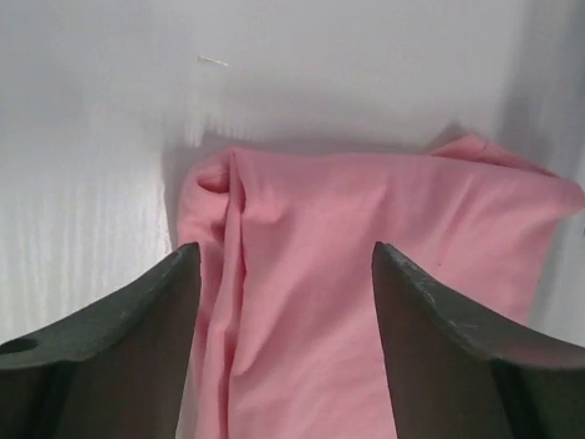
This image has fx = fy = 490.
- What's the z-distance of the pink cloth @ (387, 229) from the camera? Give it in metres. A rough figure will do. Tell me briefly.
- In this image, the depth of the pink cloth @ (387, 229) is roughly 0.23 metres.
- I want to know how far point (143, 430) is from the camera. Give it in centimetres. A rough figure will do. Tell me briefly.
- The distance from the camera to point (143, 430) is 9 centimetres.
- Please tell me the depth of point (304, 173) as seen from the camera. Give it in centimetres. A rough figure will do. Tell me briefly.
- Looking through the camera, point (304, 173) is about 21 centimetres away.
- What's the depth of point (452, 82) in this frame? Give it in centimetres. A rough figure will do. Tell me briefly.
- From the lens, point (452, 82) is about 25 centimetres away.
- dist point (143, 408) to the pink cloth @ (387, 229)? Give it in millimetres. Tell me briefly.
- Point (143, 408) and the pink cloth @ (387, 229) sit about 164 millimetres from each other.
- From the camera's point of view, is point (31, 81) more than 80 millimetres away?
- Yep.
